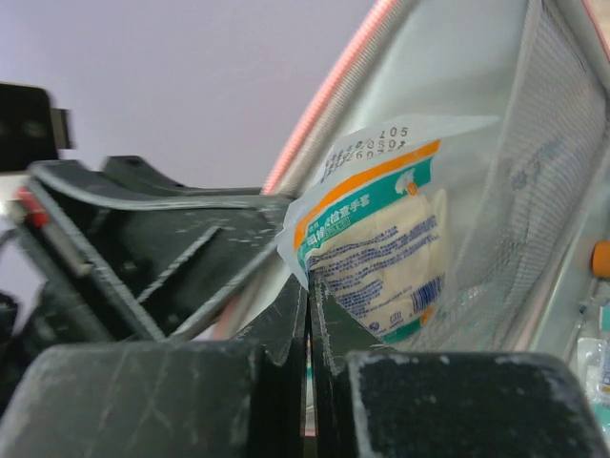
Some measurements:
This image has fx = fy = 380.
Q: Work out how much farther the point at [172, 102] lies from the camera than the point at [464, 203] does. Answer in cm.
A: 33.0 cm.
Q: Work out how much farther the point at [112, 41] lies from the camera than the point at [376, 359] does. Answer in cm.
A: 40.5 cm.
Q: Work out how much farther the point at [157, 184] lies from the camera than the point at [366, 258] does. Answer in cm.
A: 5.4 cm.
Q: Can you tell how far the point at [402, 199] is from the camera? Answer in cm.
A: 13.4 cm.
